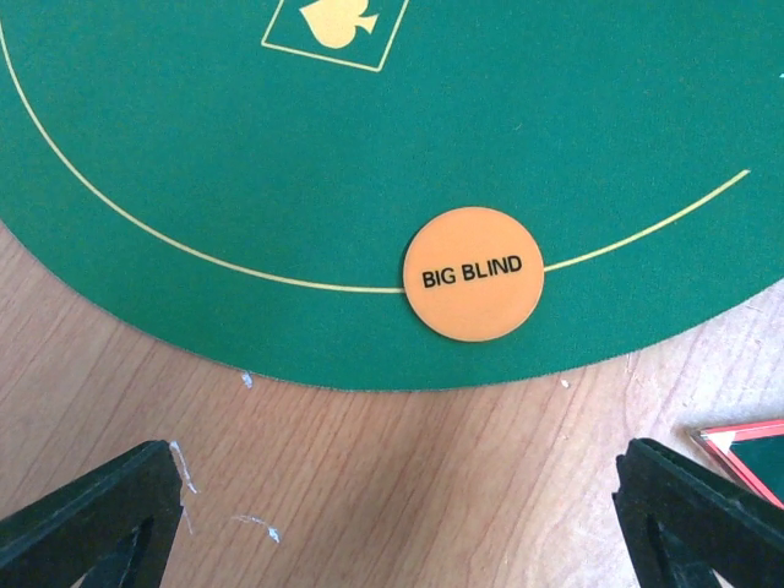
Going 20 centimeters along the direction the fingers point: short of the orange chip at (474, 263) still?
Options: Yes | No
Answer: No
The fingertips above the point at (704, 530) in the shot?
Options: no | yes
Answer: yes
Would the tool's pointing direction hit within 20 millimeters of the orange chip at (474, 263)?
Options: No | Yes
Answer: No
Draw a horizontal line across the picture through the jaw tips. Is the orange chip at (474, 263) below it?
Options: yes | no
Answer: no
